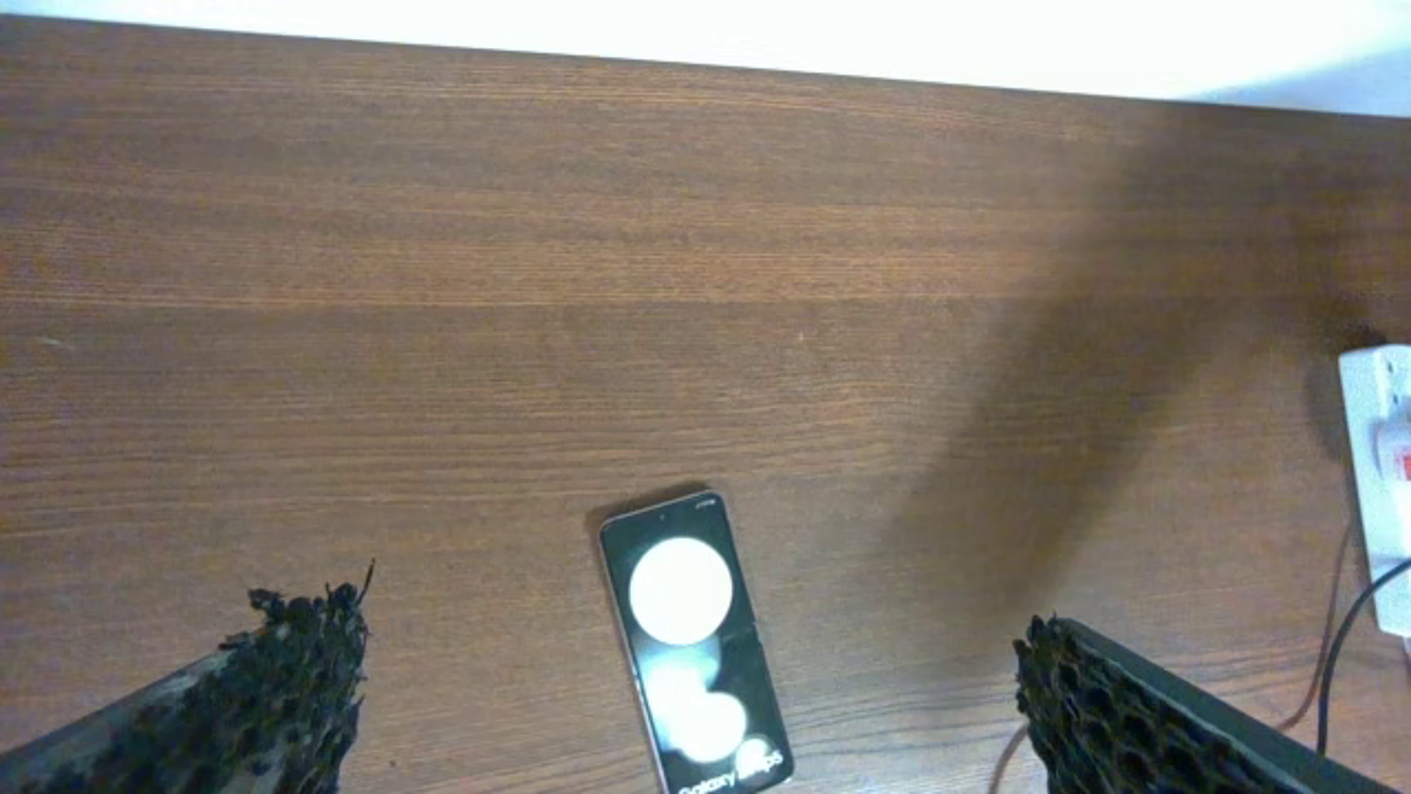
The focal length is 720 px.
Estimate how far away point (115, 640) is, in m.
0.328
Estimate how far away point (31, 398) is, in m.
0.331
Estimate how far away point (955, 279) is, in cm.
46.1
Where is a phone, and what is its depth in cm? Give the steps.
Position in the image: (688, 627)
Endpoints: (632, 667), (758, 634)
Size in pixels = sqrt((758 - 632)**2 + (667 - 634)**2) = 130 px
Physical size ~ 7.1 cm
Depth = focal length * physical size / size in pixels = 720 * 7.1 / 130 = 39.3 cm
